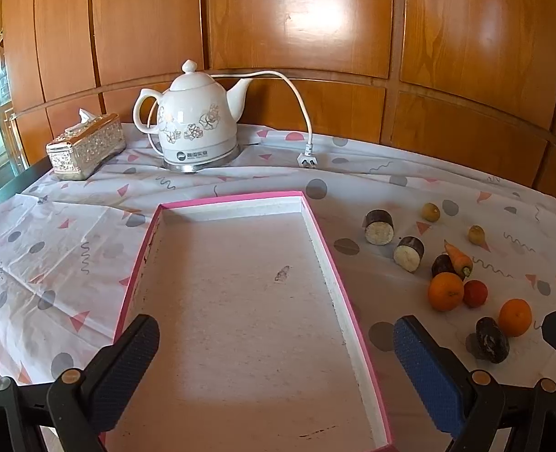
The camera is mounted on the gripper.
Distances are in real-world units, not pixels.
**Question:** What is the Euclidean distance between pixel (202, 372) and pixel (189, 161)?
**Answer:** around 377 millimetres

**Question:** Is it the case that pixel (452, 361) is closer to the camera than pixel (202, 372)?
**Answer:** yes

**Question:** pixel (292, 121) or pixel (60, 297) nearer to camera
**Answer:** pixel (60, 297)

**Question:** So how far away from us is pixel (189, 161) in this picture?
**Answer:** around 474 millimetres

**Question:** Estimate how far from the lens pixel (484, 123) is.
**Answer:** around 416 millimetres

